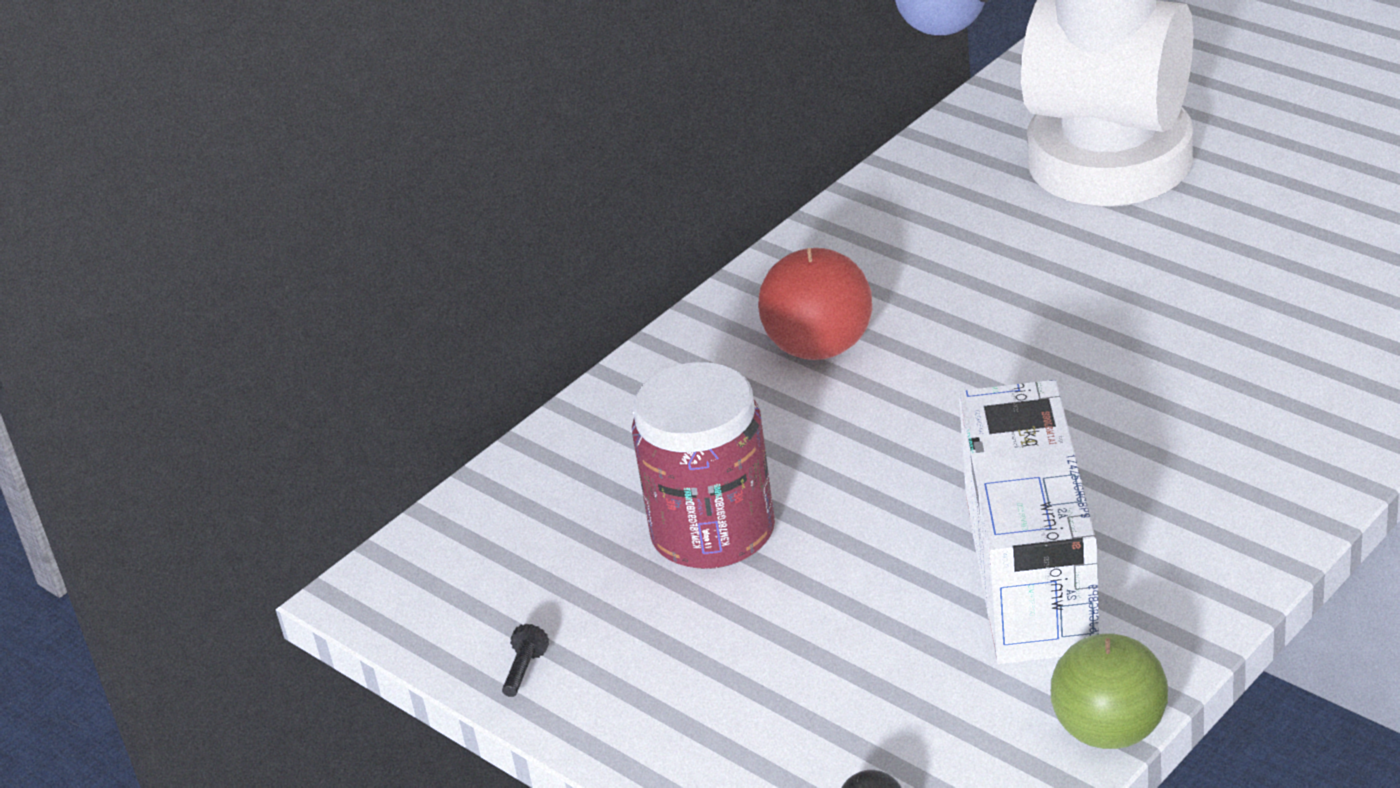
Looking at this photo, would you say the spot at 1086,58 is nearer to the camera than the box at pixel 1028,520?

Nope

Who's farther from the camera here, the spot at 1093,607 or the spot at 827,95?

The spot at 827,95

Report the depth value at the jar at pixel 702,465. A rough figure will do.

About 1.6 m

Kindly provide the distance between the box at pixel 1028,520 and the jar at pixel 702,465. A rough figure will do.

About 0.2 m

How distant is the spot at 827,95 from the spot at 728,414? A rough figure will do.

About 0.8 m

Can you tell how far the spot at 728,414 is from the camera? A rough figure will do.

About 1.6 m

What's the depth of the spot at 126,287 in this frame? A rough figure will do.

About 1.8 m

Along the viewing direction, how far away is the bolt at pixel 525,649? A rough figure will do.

About 1.6 m

